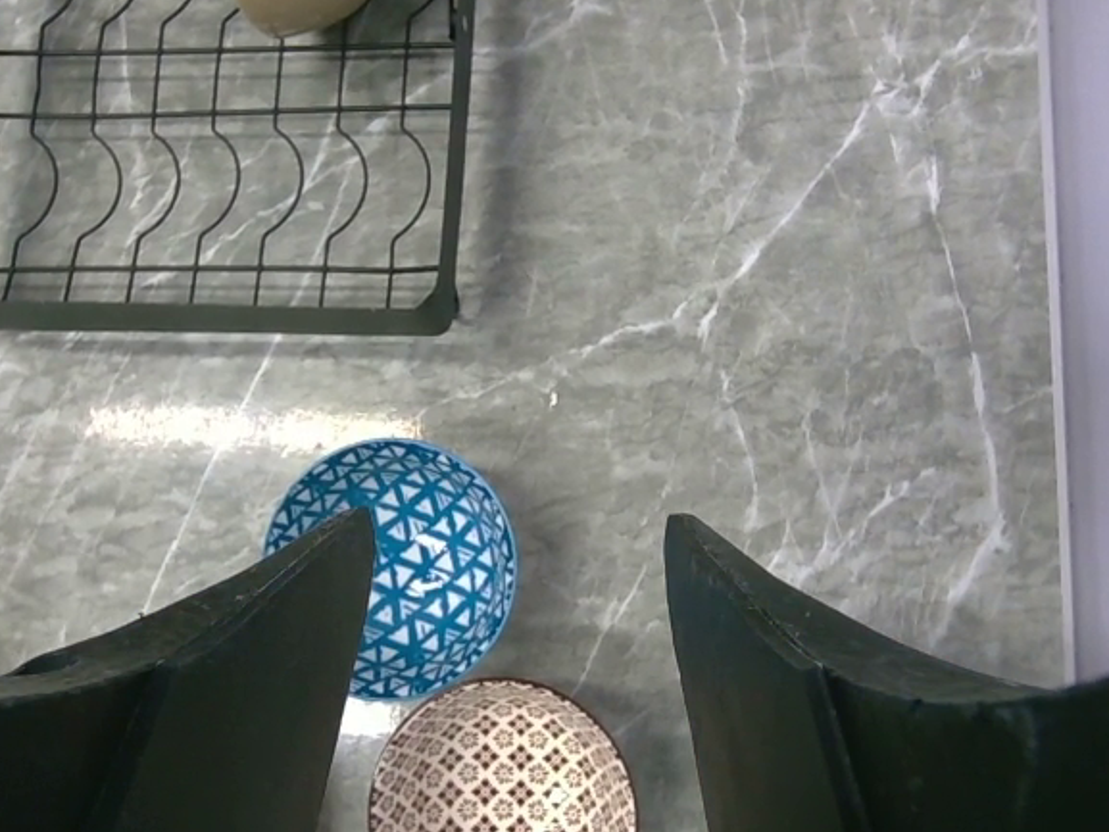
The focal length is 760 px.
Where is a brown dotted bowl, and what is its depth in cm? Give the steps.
Position in the image: (502, 790)
Endpoints: (371, 790), (631, 790)
Size in the image = 631 - 371 = 260 px
Physical size ≈ 11.2 cm
Depth = focal length · physical size / size in the image = 760 · 11.2 / 260 = 32.7 cm
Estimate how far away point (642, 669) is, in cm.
38.4
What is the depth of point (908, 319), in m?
0.398
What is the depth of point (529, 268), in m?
0.414
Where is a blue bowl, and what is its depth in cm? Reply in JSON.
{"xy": [446, 554], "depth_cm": 38.6}
